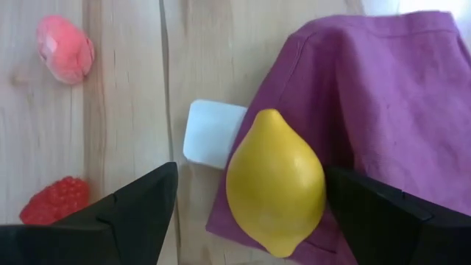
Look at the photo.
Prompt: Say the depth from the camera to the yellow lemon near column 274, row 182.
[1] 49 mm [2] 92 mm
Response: [2]

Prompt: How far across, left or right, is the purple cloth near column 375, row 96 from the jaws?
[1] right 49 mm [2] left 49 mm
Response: [1]

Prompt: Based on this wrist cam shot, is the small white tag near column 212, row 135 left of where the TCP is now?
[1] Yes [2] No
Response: [1]

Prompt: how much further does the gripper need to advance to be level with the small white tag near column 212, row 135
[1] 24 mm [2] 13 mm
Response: [1]

